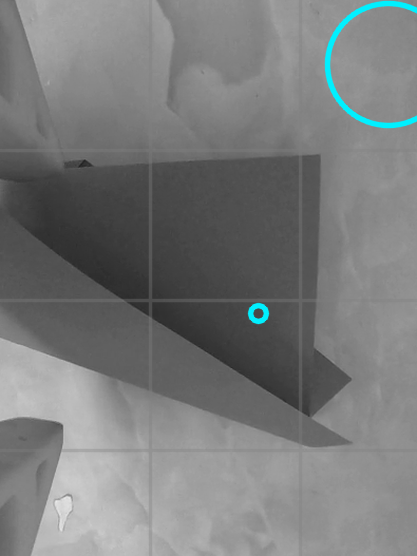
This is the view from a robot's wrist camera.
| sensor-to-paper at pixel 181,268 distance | 108 mm |
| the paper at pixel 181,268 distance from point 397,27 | 77 mm |
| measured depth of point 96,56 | 107 mm |
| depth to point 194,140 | 110 mm |
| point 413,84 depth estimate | 103 mm |
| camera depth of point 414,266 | 113 mm |
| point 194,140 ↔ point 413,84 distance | 55 mm |
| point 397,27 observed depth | 101 mm |
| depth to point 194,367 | 102 mm |
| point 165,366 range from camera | 104 mm |
